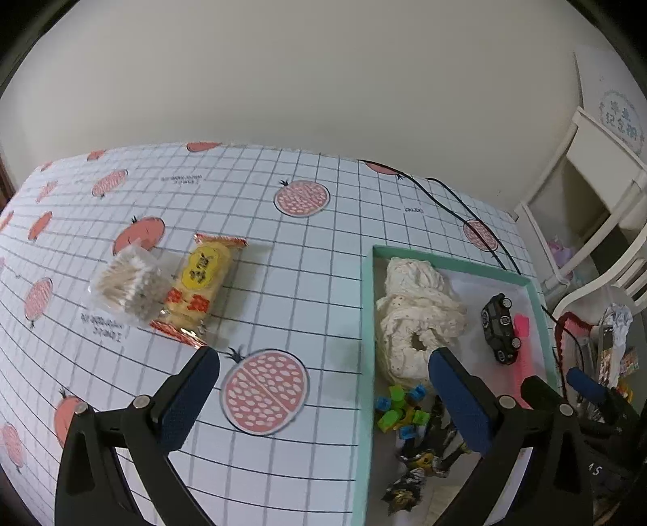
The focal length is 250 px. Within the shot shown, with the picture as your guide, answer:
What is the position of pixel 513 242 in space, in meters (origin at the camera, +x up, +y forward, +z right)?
(0.057, 0.322, 0.320)

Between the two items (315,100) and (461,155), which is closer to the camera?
(315,100)

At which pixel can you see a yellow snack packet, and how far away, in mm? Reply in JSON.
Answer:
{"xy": [200, 287], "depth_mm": 181}

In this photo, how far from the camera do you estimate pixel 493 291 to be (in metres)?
0.246

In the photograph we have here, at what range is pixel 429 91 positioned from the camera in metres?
0.279

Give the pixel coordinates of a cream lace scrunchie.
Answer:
(413,316)

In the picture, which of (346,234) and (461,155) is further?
(461,155)

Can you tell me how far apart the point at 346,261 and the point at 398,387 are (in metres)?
0.132

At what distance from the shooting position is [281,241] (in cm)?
24.9

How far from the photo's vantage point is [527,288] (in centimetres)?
24.2

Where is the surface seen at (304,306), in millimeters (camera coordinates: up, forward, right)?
(-25, 214, -15)

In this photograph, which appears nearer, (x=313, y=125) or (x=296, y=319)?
(x=296, y=319)

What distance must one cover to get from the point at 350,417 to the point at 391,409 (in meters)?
0.036

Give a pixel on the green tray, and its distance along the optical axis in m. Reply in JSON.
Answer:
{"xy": [364, 364], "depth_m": 0.177}

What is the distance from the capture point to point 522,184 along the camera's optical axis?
1.225ft

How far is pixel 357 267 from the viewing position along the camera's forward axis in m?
0.244

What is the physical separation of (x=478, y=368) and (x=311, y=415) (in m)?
0.164

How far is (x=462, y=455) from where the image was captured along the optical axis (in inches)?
5.92

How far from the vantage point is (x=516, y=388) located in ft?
0.592

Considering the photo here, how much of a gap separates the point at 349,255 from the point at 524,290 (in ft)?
0.790
